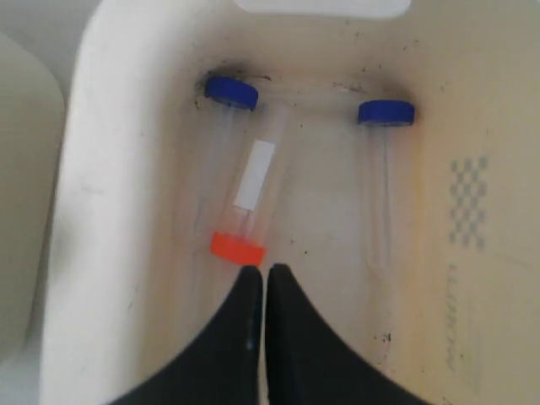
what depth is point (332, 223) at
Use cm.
28.2 centimetres.
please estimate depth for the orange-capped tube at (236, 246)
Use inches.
10.3 inches.
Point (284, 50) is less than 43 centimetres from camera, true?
Yes.
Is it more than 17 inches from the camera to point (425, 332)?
No.
